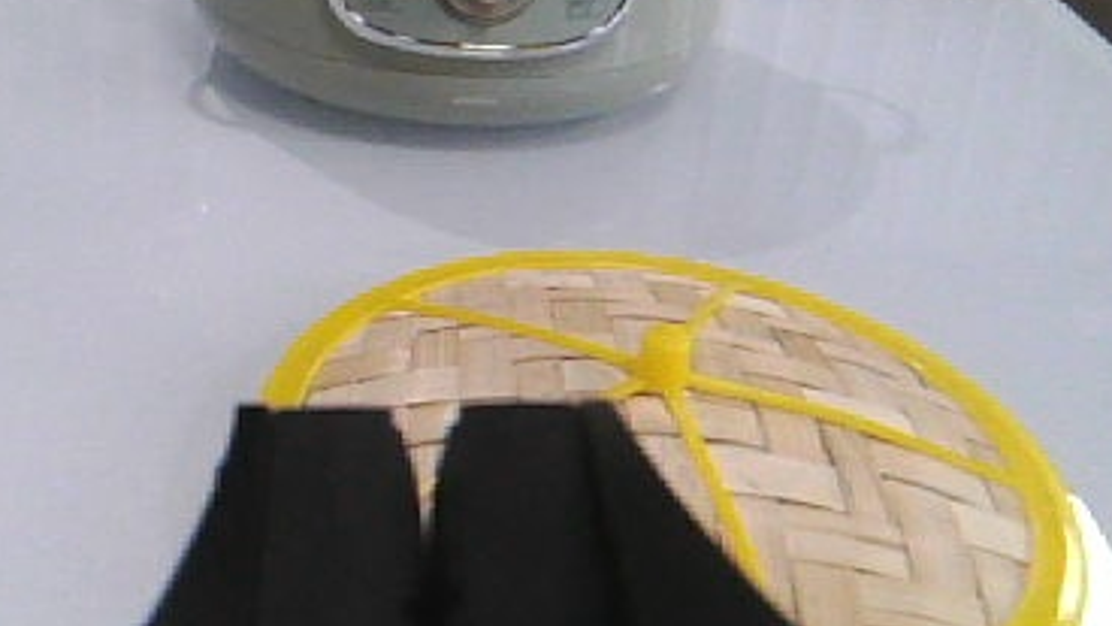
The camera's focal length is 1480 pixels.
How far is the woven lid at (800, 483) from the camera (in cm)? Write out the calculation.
Physical size ~ 21.1 cm
Endpoints: (381, 287), (1076, 612)
Size in the image = sqrt((1076 - 381)**2 + (612 - 287)**2) = 767 px
Depth = focal length * physical size / size in the image = 1480 * 21.1 / 767 = 40.7 cm
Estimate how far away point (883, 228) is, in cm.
57.8
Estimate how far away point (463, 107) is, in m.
0.597
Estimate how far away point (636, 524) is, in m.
0.098
